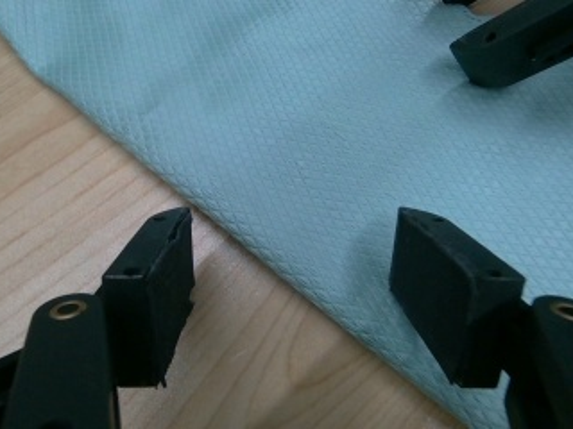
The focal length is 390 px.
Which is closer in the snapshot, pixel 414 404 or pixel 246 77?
pixel 414 404

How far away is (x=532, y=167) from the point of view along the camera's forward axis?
0.121 meters

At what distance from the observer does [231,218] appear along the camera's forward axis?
0.367 feet

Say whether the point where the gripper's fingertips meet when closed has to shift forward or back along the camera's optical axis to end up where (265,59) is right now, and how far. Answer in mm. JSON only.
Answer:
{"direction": "forward", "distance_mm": 24}

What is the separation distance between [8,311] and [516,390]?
0.391 ft

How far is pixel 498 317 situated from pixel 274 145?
3.07 inches

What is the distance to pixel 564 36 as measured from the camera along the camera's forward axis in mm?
112

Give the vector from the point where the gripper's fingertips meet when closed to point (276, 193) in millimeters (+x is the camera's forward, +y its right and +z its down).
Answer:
(3, -4, -13)

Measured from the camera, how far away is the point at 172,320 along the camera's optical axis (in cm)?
7.6

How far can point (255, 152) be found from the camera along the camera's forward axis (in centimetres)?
12.1

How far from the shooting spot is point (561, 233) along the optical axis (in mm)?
106

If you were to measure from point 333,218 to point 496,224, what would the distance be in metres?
0.042

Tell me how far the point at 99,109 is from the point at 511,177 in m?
0.132

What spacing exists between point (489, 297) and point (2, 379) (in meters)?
0.080

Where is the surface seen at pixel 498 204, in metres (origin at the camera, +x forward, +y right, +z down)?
(0.109, 0.057, -0.003)

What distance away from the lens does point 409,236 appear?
85 millimetres

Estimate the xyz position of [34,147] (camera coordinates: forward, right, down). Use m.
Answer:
(0.122, -0.084, -0.022)

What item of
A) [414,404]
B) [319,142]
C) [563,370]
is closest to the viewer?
[563,370]

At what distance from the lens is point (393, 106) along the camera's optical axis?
5.19 inches

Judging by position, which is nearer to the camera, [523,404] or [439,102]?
[523,404]

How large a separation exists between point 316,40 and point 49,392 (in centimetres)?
13.5

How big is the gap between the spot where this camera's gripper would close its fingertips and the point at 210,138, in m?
0.041

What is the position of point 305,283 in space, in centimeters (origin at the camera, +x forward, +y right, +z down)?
(10.6, 0.5, 1.9)

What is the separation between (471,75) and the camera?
133mm

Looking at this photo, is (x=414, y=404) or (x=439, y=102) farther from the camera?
(x=439, y=102)

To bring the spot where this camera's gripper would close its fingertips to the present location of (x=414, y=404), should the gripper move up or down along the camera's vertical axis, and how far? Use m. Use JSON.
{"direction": "down", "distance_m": 0.040}

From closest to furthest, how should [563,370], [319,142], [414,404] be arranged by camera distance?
[563,370] → [414,404] → [319,142]
